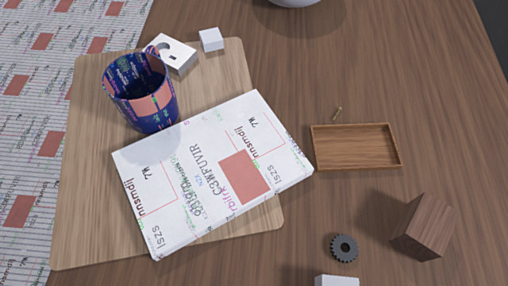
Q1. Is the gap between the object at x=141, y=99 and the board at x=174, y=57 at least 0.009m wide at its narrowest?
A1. yes

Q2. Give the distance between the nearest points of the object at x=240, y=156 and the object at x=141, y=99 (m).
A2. roughly 0.008m

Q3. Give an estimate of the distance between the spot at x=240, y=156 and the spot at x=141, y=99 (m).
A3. roughly 0.125m

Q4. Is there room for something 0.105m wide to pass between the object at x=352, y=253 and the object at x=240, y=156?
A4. no

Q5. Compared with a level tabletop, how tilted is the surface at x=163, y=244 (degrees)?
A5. roughly 0°

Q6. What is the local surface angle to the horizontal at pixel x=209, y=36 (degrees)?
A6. roughly 0°

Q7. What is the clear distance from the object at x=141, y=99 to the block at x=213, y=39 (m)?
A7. roughly 0.069m

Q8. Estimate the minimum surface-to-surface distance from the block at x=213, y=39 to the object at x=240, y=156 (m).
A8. roughly 0.103m

